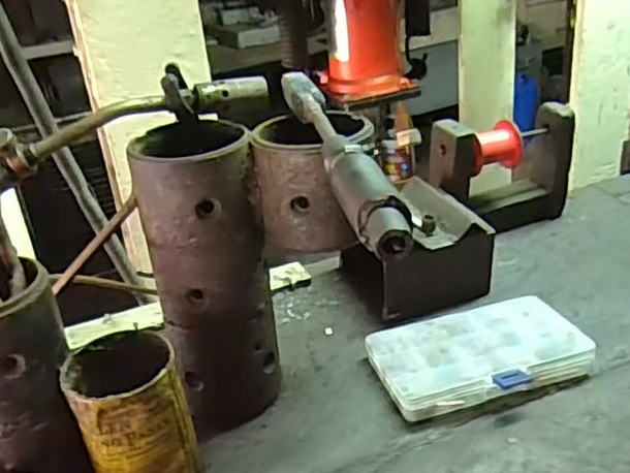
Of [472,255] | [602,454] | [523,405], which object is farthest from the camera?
[472,255]

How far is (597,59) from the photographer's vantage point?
37.52 inches

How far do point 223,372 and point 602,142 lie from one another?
0.77 m

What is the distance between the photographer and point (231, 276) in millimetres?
495

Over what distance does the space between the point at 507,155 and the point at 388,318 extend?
0.23 metres

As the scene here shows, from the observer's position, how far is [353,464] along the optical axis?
0.51 m

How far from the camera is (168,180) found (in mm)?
453

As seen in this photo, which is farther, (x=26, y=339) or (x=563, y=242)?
(x=563, y=242)

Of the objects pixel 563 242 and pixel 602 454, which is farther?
pixel 563 242

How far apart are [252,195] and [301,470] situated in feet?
0.69

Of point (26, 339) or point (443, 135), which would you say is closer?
point (26, 339)

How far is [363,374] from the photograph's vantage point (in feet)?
1.93

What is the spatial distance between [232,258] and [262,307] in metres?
0.06

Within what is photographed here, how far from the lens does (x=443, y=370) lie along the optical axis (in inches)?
21.74

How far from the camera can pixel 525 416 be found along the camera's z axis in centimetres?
52.9

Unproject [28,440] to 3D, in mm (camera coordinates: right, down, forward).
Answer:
(-193, 138, 451)

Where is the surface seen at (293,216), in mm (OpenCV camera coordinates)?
(-15, -14, 472)

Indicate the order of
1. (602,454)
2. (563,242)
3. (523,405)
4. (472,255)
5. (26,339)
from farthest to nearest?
(563,242)
(472,255)
(523,405)
(602,454)
(26,339)

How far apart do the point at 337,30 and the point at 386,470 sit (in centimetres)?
63.4

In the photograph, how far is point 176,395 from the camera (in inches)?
17.80

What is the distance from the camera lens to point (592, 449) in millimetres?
496

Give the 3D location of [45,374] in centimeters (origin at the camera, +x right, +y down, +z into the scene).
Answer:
(-17.5, 9.0, 43.4)

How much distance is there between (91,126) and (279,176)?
15.2 centimetres
